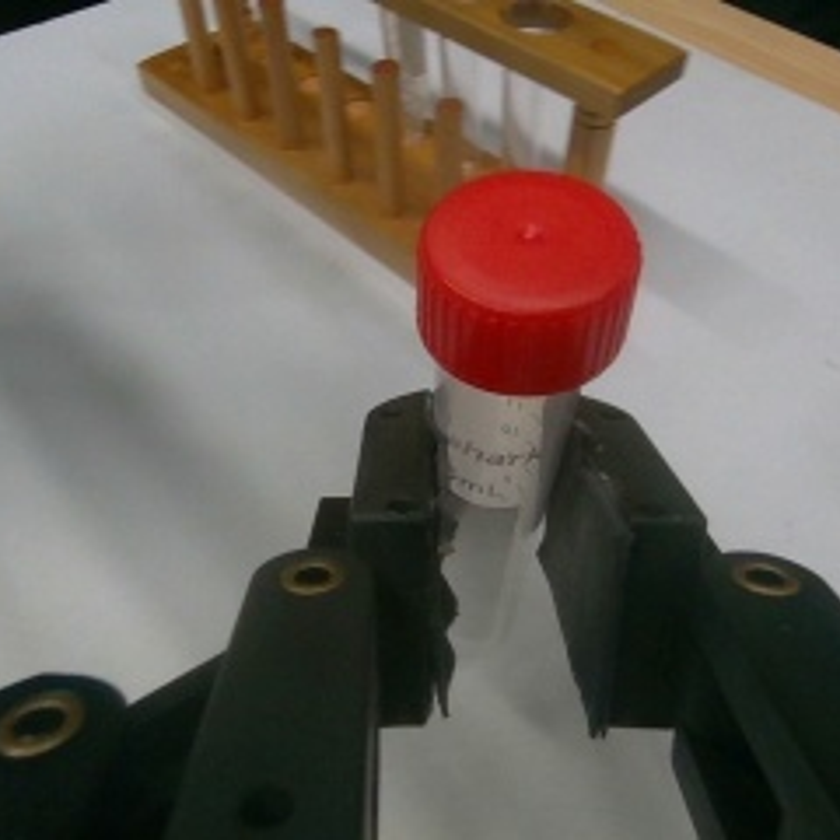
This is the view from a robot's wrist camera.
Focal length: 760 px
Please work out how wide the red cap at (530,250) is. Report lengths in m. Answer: Around 0.019 m.
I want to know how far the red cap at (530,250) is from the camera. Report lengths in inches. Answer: Around 2.6 in.
